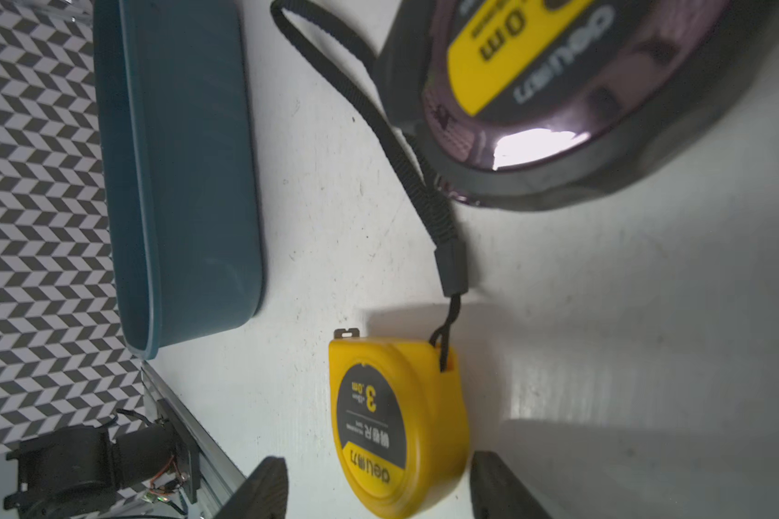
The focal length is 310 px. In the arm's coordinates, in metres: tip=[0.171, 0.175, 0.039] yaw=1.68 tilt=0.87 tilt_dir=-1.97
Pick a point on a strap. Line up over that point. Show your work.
Strap: pixel (430, 202)
Spot straight below the gripper: (365, 459)
Gap right in the picture ≈ 0.009 m
Gap up in the picture ≈ 0.075 m
Picture right, in the arm's axes = (cos(yaw), sin(yaw)) = (cos(1.68), sin(1.68)) = (-0.109, 0.994)
Picture up, in the arm's axes = (-sin(yaw), cos(yaw)) = (-0.994, -0.109)
Move = gap right × picture right + gap up × picture up = 0.009 × (-0.109, 0.994) + 0.075 × (-0.994, -0.109) = (-0.076, 0.001) m
New position = tip + move = (0.171, 0.175) + (-0.076, 0.001) = (0.095, 0.176) m
Distance to move = √((-0.076)² + 0.001²) = 0.076 m
Lined up before the move (within 0.02 m)? 0.076 ≥ 0.02, so no
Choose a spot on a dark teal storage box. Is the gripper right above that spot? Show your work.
Dark teal storage box: pixel (168, 54)
Spot straight below the gripper: (365, 459)
Gap right in the picture ≈ -0.119 m
Gap up in the picture ≈ 0.154 m
Picture right, in the arm's axes = (cos(yaw), sin(yaw)) = (cos(1.68), sin(1.68)) = (-0.109, 0.994)
Picture up, in the arm's axes = (-sin(yaw), cos(yaw)) = (-0.994, -0.109)
Move = gap right × picture right + gap up × picture up = -0.119 × (-0.109, 0.994) + 0.154 × (-0.994, -0.109) = (-0.140, -0.135) m
New position = tip + move = (0.171, 0.175) + (-0.140, -0.135) = (0.031, 0.040) m
Distance to move = √((-0.140)² + (-0.135)²) = 0.194 m
Lined up (within 0.02 m)? 0.194 ≥ 0.02, so no
